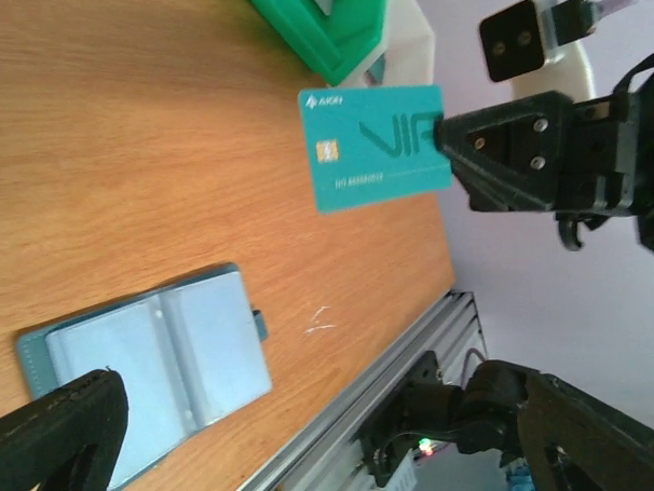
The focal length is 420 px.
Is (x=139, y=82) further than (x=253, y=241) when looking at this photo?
No

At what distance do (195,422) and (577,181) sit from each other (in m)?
0.28

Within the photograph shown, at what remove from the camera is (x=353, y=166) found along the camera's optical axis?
19.3 centimetres

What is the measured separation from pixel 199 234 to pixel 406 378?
1.080ft

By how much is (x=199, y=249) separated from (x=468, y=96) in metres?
0.53

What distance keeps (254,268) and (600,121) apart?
26.0 cm

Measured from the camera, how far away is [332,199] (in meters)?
0.19

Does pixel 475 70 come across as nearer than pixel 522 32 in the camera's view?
No

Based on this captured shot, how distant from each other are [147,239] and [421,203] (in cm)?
45.6

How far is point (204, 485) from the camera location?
28.9 cm

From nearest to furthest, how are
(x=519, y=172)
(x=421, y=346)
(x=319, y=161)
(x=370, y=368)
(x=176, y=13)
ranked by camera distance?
(x=319, y=161)
(x=519, y=172)
(x=176, y=13)
(x=370, y=368)
(x=421, y=346)

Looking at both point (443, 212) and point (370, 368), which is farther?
point (443, 212)

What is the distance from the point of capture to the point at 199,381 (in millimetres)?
283

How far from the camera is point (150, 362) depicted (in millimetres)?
261

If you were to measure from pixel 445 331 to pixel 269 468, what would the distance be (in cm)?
38.5

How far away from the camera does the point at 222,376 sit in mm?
295

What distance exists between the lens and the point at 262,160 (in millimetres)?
383

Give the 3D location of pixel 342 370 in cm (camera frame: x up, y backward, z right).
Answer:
(-12.8, -43.2, 1.6)

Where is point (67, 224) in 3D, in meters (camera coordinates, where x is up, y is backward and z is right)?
(0.012, -0.243, -0.152)

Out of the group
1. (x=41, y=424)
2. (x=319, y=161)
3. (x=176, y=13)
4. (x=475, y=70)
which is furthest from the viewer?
(x=475, y=70)

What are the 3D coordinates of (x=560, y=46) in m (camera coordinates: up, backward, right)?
(0.118, -0.251, 0.138)

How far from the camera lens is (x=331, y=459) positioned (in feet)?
1.31

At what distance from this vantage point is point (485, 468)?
686 mm
